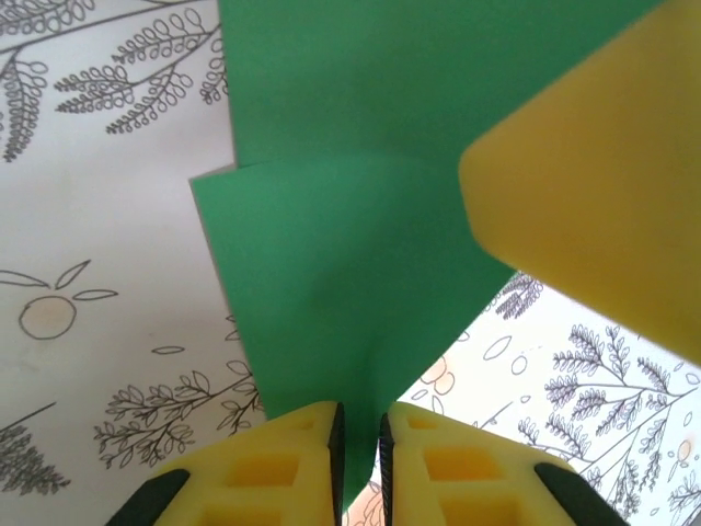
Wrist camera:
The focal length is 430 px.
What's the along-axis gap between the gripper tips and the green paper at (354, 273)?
0.6 in

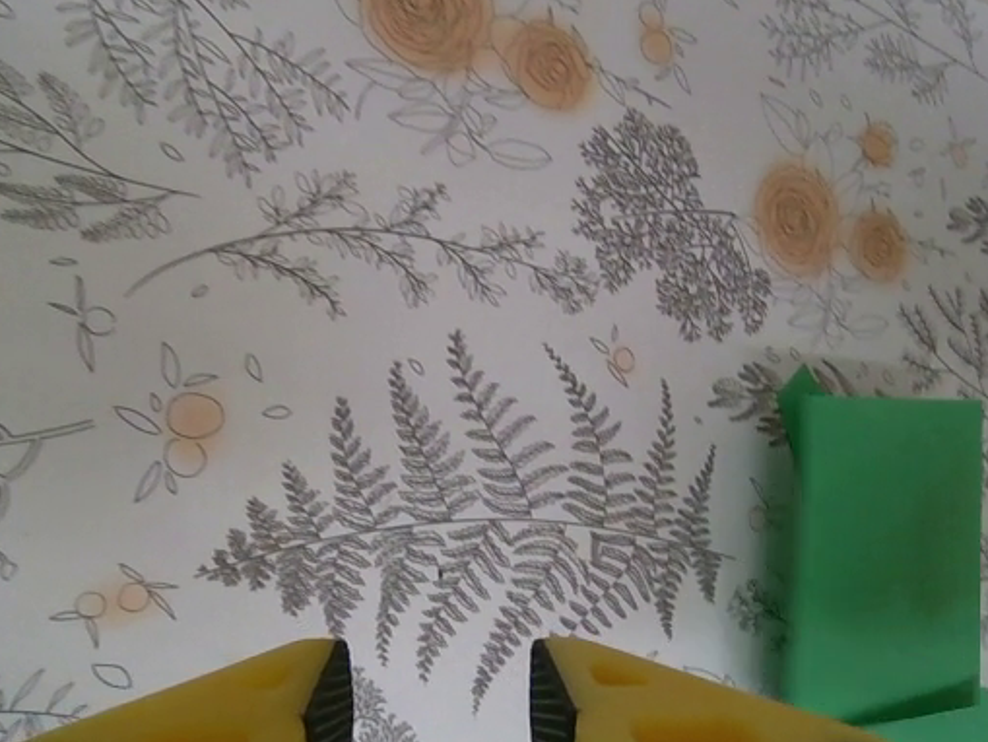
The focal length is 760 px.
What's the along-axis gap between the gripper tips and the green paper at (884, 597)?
4.6 in

